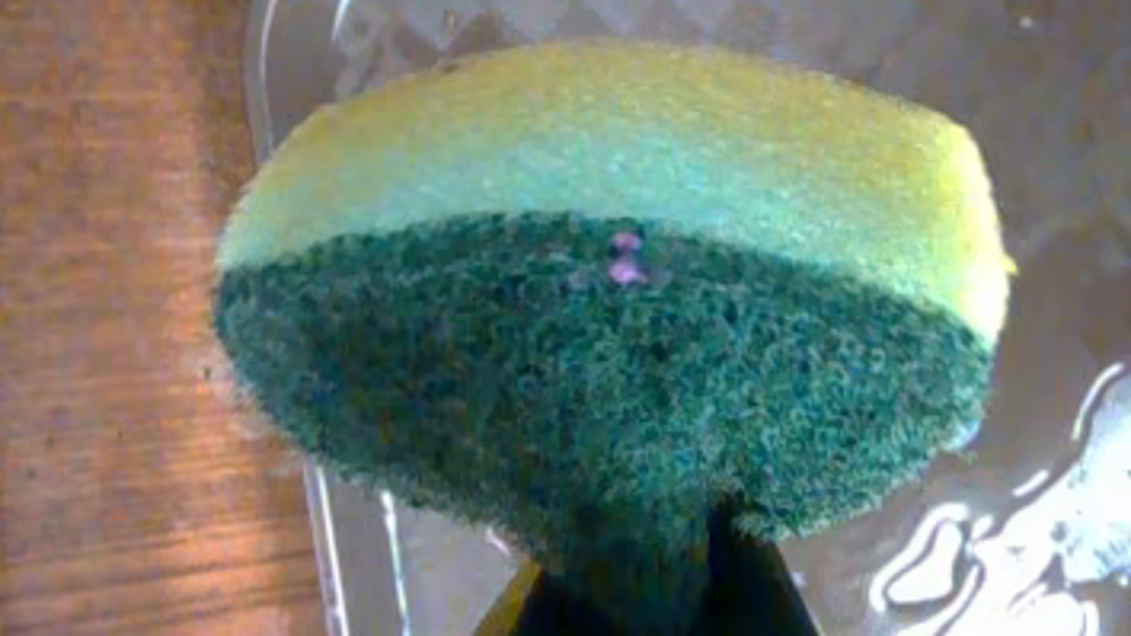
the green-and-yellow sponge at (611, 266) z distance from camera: 0.06m
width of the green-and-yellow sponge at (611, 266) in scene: 0.05m
